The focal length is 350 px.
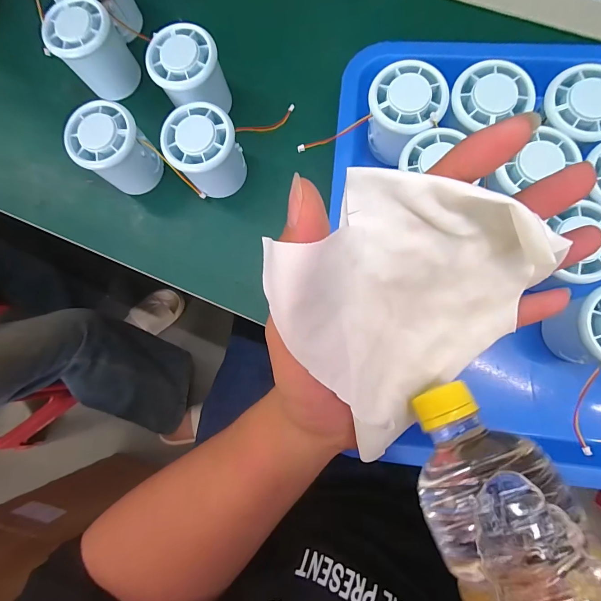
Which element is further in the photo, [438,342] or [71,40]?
[71,40]

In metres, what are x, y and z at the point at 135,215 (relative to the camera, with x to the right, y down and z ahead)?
(-0.155, -0.080, 0.332)

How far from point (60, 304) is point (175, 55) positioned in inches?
29.39

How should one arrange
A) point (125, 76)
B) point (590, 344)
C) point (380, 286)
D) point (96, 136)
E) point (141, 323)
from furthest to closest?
point (141, 323)
point (125, 76)
point (96, 136)
point (590, 344)
point (380, 286)

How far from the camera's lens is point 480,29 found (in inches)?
12.87

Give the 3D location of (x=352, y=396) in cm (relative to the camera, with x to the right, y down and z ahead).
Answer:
(2.4, 4.4, 15.8)

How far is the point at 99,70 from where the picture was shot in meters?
0.324

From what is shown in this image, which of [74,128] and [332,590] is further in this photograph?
[74,128]

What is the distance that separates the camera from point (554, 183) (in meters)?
0.146

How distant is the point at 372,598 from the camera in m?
0.238

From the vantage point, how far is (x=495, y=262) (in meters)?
0.165

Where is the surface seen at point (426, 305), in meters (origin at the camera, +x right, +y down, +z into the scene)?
(0.066, 0.003, 0.178)

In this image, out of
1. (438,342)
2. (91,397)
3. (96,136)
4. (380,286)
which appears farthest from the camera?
(91,397)

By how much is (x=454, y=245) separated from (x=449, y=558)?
0.475ft

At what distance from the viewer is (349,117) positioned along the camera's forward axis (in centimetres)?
28.3

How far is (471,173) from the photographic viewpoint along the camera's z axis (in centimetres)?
13.8

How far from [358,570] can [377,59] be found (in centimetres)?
39.9

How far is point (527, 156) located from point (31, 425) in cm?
118.1

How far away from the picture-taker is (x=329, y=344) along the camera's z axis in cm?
15.0

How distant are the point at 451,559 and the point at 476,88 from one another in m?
0.292

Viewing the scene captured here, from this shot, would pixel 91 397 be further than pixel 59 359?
Yes

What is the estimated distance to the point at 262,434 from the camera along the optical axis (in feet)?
0.644

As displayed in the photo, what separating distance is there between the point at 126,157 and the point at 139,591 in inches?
11.96
